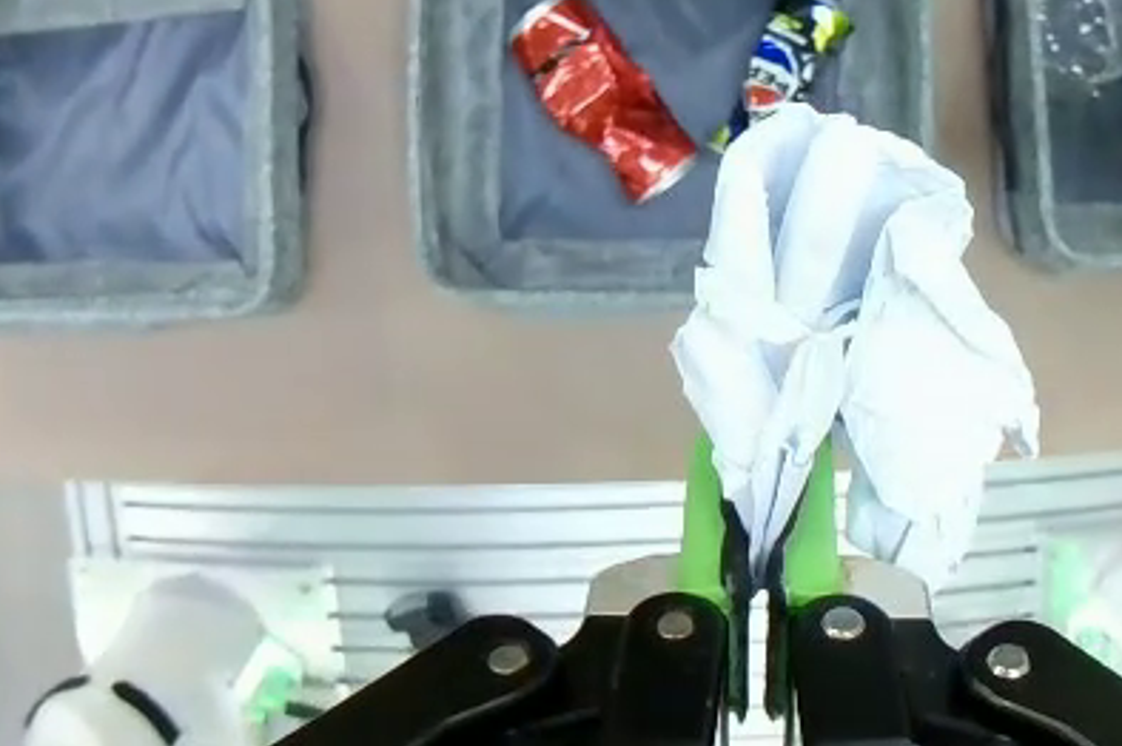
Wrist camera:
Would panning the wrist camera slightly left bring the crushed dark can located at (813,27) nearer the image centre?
no

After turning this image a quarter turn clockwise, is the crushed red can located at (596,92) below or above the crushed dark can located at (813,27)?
above

